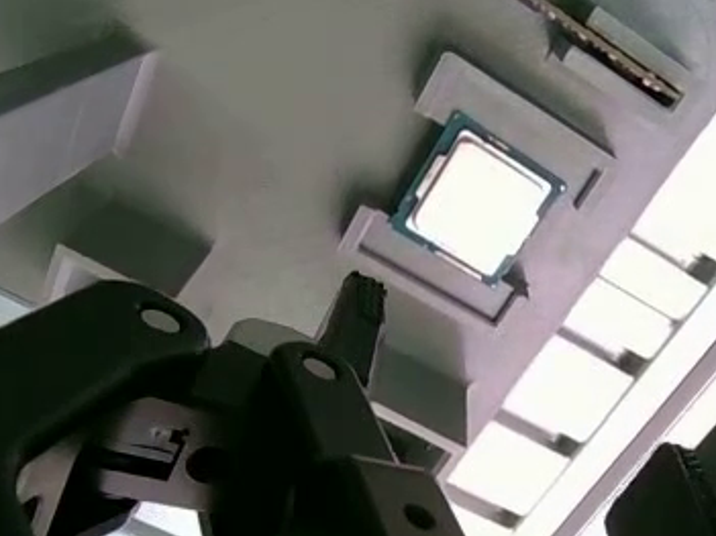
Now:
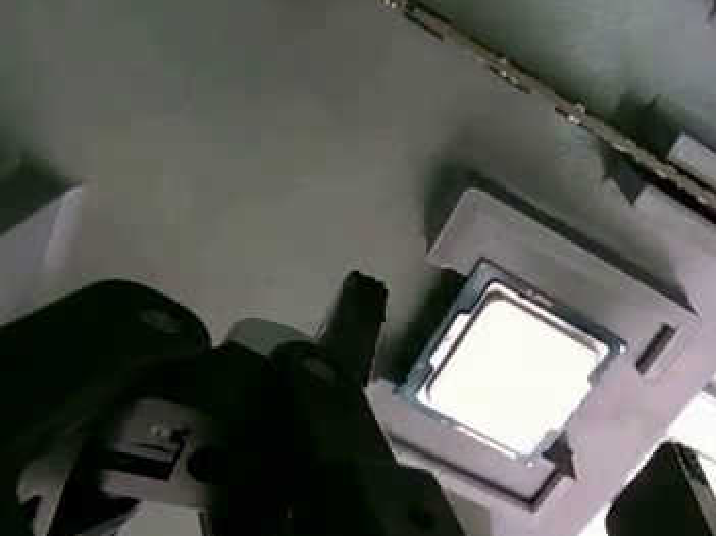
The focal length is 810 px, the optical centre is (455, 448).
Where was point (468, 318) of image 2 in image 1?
[444, 159]
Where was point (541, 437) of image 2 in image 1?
[501, 261]
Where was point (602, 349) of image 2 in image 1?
[547, 187]
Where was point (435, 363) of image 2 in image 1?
[419, 195]
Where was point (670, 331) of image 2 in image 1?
[598, 173]
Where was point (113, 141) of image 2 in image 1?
[181, 14]
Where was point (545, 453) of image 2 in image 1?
[504, 277]
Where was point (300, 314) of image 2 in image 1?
[317, 160]
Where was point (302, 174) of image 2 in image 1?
[322, 44]
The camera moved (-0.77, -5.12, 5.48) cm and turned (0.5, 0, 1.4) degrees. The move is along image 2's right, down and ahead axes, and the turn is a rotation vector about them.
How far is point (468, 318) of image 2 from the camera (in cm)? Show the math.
Same point in image 1: (444, 159)
Lens distortion: small
Corrected for the turn = (444, 159) rotated by (-0.5, 0, -1.4) degrees = (437, 167)
Disparity in y = 167 - 318 = -151 px
Pixels from centre = 167 - 448 = -281 px
Depth = (focal length * move down - pixels from centre * move ahead) / disparity = (810 * (-5.12) - (-281) * 5.48) / (-151) = (-4147.2 - (-1539.88)) / (-151) = -2607.32 / (-151) = 17.3 cm
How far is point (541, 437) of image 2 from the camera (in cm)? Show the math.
Same point in image 1: (501, 261)
Lens distortion: small
Corrected for the turn = (501, 261) rotated by (-0.5, 0, -1.4) degrees = (496, 267)
Disparity in y = 267 - 437 = -170 px
Pixels from centre = 267 - 448 = -181 px
Depth = (focal length * move down - pixels from centre * move ahead) / disparity = (810 * (-5.12) - (-181) * 5.48) / (-170) = (-4147.2 - (-991.88)) / (-170) = -3155.32 / (-170) = 18.6 cm
